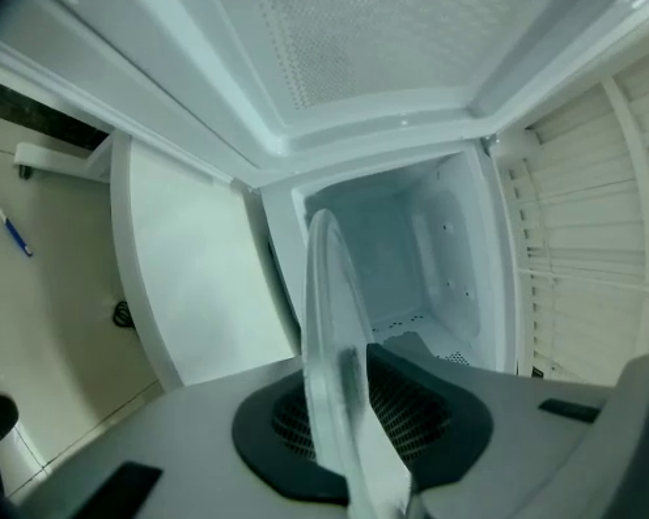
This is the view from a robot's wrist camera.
Operator: In three-dimensional space, how far apart are the surface at (187, 314) and the surface at (266, 191)? (Unit: millimetres) Number only.
Robot: 109
Operator: distance camera the surface at (266, 191)
(Unit: millimetres) Number only.
Robot: 159
Operator: Let me know the depth of the surface at (263, 183). (Unit: millimetres) Number only.
Robot: 145
Operator: The surface at (284, 102) vs the surface at (435, 322), which is nearer the lens?
Robot: surface at (284, 102)
Operator: Give me the difference in range between the surface at (505, 309) and the surface at (187, 314), the first being farther. (Unit: millimetres) Number only.
Robot: 73
Operator: Guess how far the surface at (287, 330) is from the lens. (Unit: millimetres) Number only.
Robot: 187
